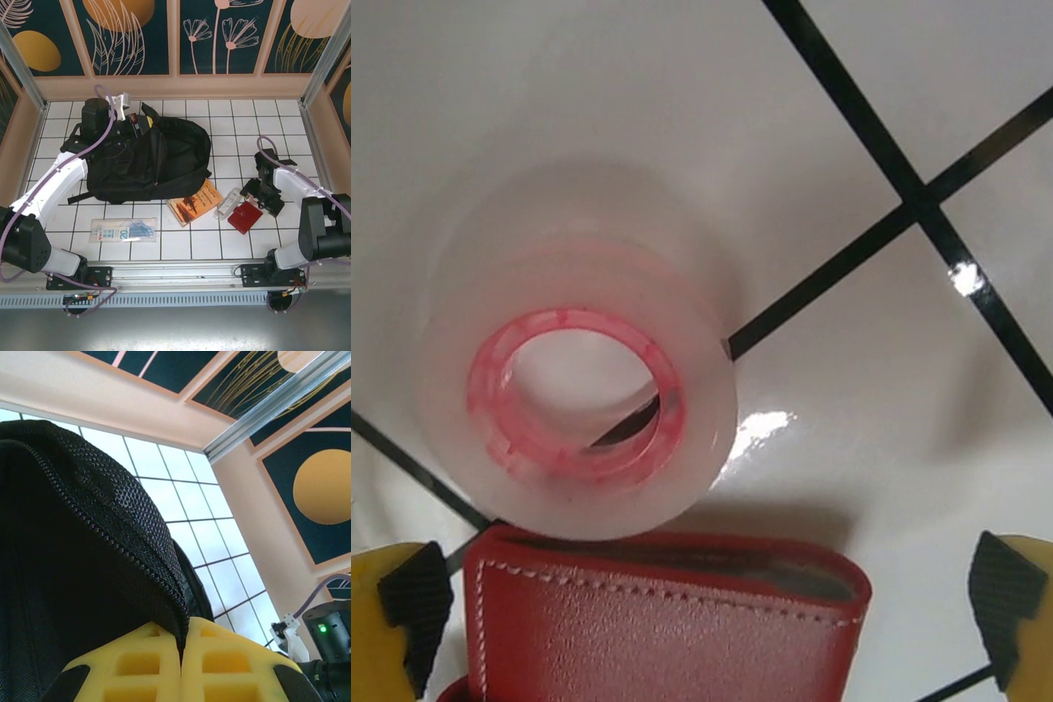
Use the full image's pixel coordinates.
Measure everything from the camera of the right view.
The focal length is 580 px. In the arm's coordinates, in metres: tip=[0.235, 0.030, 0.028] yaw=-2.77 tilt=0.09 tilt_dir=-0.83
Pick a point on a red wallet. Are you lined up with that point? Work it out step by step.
Red wallet: at (638, 643)
Where the gripper would land: (710, 496)
Gap right in the picture: about -0.014 m
Gap up in the picture: about -0.022 m
Picture right, in the arm's axes = (cos(yaw), sin(yaw)) = (cos(-2.77), sin(-2.77)) = (-0.932, -0.363)
Picture up, in the arm's axes = (-sin(yaw), cos(yaw)) = (0.363, -0.932)
Move = gap right * picture right + gap up * picture up = -0.014 * (-0.932, -0.363) + (-0.022) * (0.363, -0.932) = (0.005, 0.026) m
New position = tip + move = (0.235, 0.030) + (0.005, 0.026) = (0.240, 0.056) m
Length of the move = sqrt(0.005^2 + 0.026^2) = 0.026 m
Lined up (within 0.02 m)? 0.026 >= 0.02, so no
